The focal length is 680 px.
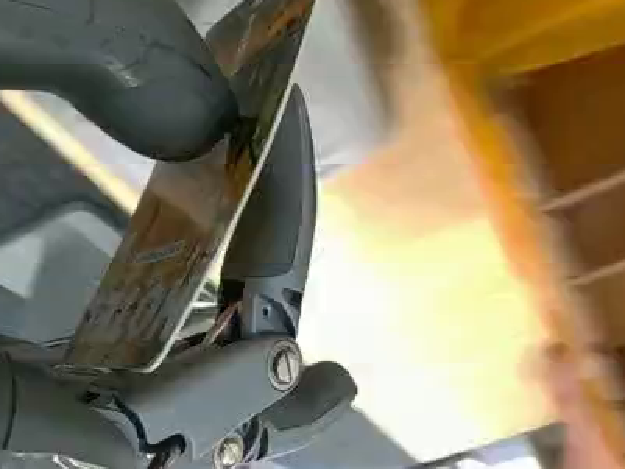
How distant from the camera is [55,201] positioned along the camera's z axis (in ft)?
4.316

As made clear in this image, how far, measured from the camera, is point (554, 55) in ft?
0.528

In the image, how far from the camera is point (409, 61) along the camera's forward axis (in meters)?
0.231

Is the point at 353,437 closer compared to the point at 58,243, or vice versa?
the point at 58,243

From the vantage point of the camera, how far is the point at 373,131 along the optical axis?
0.213m

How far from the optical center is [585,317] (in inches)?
7.84

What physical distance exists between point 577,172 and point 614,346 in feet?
0.389

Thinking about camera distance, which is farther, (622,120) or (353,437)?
(353,437)

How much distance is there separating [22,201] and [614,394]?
4.199 feet

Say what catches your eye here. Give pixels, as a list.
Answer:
- card [218,156]

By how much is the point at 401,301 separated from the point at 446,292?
0.024 m

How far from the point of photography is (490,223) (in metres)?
0.329

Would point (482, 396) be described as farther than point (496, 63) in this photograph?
Yes

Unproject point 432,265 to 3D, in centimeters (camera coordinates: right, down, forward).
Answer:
(5.9, 1.5, 35.1)

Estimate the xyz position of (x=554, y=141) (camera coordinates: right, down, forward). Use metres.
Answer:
(0.060, -0.024, 0.181)

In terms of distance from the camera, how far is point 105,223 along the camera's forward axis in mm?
1358

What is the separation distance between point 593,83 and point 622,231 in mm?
39

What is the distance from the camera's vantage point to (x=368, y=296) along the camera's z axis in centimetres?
36.6
